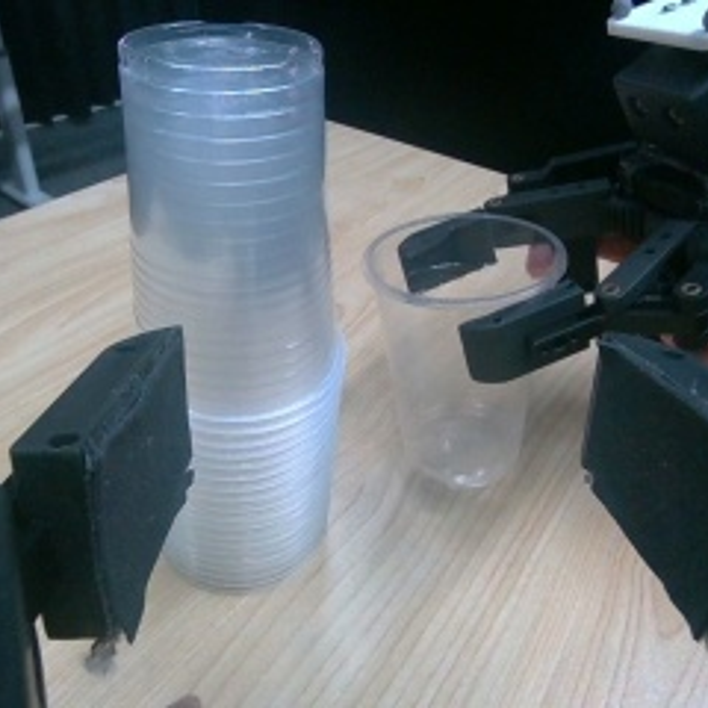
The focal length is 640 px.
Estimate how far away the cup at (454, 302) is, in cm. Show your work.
Physical size ~ 10.6 cm
Edges: (414, 468), (477, 213)
Apparent size = sqrt((477 - 414)**2 + (468 - 213)**2) = 263 px
Depth = focal length * physical size / apparent size = 640 * 10.6 / 263 = 25.8 cm
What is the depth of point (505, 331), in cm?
19.8
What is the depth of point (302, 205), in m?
0.169
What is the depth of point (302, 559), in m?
0.250
